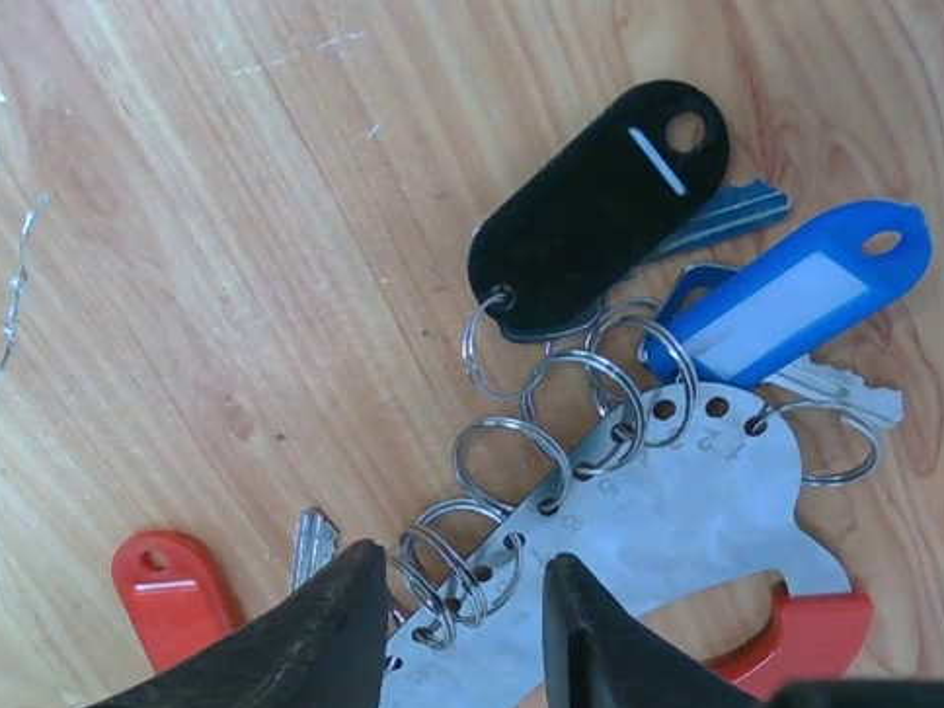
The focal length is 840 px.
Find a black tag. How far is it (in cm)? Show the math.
Position in the image: (595, 203)
Opposite edges: (488, 313), (714, 104)
Size in the image = sqrt((714 - 488)**2 + (313 - 104)**2) = 308 px
Real size ~ 4.9 cm
Distance from the camera = focal length * real size / size in the image = 840 * 4.9 / 308 = 13.4 cm
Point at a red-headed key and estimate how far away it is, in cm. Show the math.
Position in the image: (172, 595)
Opposite edges: (127, 613), (220, 567)
Size in the image = sqrt((220 - 127)**2 + (613 - 567)**2) = 104 px
Real size ~ 2.2 cm
Distance from the camera = focal length * real size / size in the image = 840 * 2.2 / 104 = 17.8 cm
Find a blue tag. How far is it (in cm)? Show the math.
Position in the image: (796, 303)
Opposite edges: (693, 361), (923, 217)
Size in the image = sqrt((923 - 693)**2 + (361 - 217)**2) = 271 px
Real size ~ 4.1 cm
Distance from the camera = focal length * real size / size in the image = 840 * 4.1 / 271 = 12.7 cm
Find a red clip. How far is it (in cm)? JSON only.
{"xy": [806, 634], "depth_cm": 17.6}
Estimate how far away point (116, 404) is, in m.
0.156
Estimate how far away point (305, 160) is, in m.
0.137
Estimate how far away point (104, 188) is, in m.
0.138
